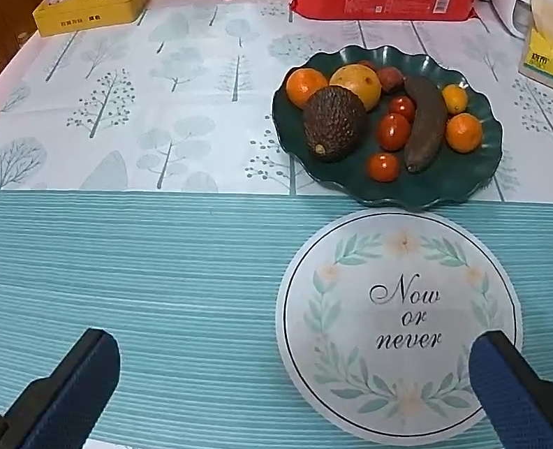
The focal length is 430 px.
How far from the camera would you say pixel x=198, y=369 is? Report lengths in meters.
approximately 0.30 meters
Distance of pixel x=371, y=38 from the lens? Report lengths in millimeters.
approximately 545 millimeters
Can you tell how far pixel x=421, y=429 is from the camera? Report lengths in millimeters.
approximately 272 millimeters
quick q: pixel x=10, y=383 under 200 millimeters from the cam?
no
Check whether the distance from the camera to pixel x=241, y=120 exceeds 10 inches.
yes
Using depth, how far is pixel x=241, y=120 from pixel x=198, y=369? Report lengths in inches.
approximately 10 inches
